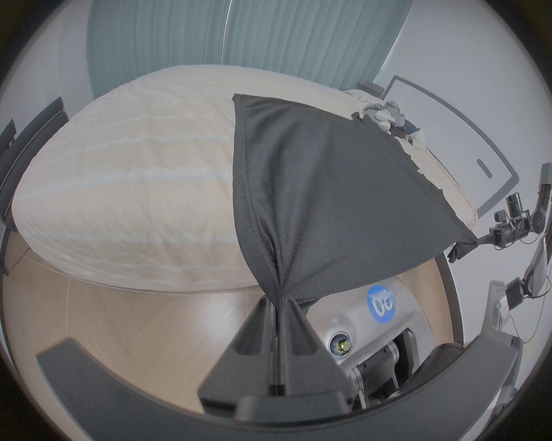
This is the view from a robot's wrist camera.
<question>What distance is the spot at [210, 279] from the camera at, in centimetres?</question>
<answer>23.3 centimetres</answer>
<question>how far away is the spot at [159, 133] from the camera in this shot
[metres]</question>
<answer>0.165 metres</answer>
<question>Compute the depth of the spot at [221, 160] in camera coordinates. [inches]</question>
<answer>6.3 inches</answer>
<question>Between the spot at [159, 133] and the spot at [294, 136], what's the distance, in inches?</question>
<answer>8.2 inches</answer>
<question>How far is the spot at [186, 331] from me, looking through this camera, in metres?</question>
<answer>0.354 metres</answer>
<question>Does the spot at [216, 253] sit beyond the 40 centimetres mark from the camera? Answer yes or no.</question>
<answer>No</answer>
